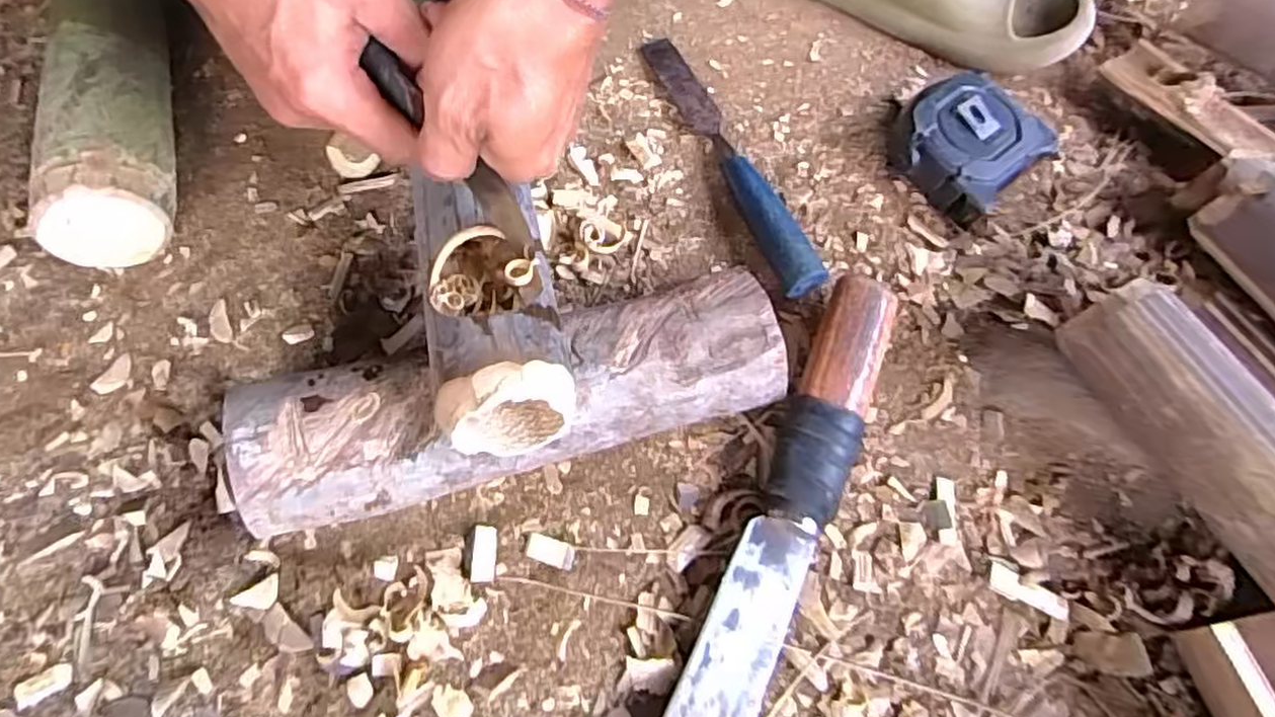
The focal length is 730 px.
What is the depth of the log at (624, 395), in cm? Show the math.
Opposite edges: (223, 472), (783, 340)
Real size: about 29.7 cm
Size in the image = sqrt((783 - 223)^2 + (472 - 340)^2) = 575 px
Distance from the camera = focal length * real size / size in the image = 730 * 29.7 / 575 = 37.7 cm
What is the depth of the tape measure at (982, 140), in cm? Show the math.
Opposite edges: (912, 97), (1011, 184)
Real size: about 8.5 cm
Size in the image = sqrt((1011 - 912)^2 + (184 - 97)^2) = 132 px
Distance from the camera = focal length * real size / size in the image = 730 * 8.5 / 132 = 47.0 cm
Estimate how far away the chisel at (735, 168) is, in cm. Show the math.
Opposite edges: (659, 39), (813, 296)
Real size: about 19.8 cm
Size in the image = sqrt((813 - 659)^2 + (296 - 39)^2) = 300 px
Distance from the camera = focal length * real size / size in the image = 730 * 19.8 / 300 = 48.2 cm
